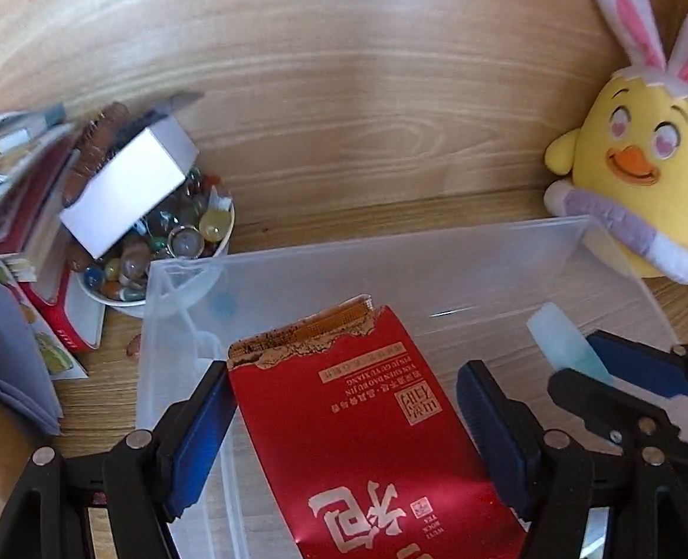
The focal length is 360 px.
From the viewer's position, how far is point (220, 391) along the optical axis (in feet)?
0.324

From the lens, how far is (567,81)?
0.787 ft

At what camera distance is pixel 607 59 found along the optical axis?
8.72 inches

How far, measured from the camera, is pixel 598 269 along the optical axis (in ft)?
0.625

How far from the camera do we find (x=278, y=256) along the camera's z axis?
0.522 ft

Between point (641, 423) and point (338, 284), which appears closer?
point (641, 423)

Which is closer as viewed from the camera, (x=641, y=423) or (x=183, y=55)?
(x=641, y=423)

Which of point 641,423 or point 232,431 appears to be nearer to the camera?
point 641,423

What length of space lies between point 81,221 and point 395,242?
0.164m

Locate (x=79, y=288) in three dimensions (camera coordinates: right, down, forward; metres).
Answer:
(-0.162, 0.006, 0.178)

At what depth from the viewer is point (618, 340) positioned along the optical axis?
0.123 m

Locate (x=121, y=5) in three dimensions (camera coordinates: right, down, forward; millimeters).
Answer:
(-129, -156, 133)

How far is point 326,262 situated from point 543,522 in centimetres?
13.8

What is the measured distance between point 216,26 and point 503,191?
0.946ft

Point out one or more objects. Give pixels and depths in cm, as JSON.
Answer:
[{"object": "red tea pouch", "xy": [379, 452], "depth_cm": 8.3}]

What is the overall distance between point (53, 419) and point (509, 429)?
238 millimetres

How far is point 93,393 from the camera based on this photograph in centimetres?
18.3

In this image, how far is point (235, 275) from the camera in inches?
6.45
